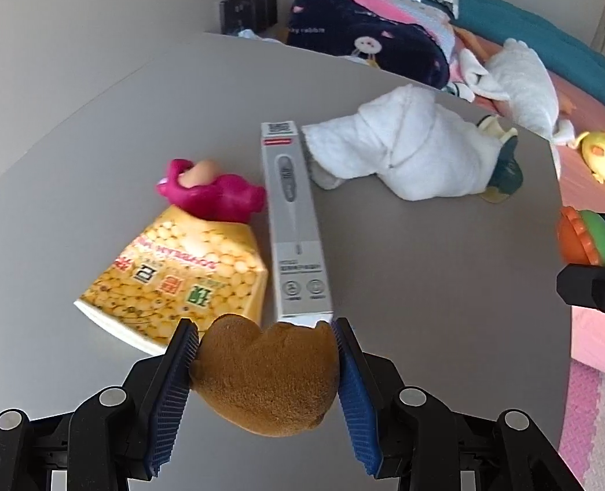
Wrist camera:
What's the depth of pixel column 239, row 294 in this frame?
Close to 0.183m.
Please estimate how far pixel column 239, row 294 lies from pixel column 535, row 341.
roughly 0.196m
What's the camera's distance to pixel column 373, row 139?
0.237m, roughly.
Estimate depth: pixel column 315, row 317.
The camera is 0.171m from pixel column 315, row 317.
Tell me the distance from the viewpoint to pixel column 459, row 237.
I'd say 0.244m.
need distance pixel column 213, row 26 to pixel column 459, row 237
roughly 0.464m
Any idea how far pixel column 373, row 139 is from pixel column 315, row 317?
Roughly 0.133m.
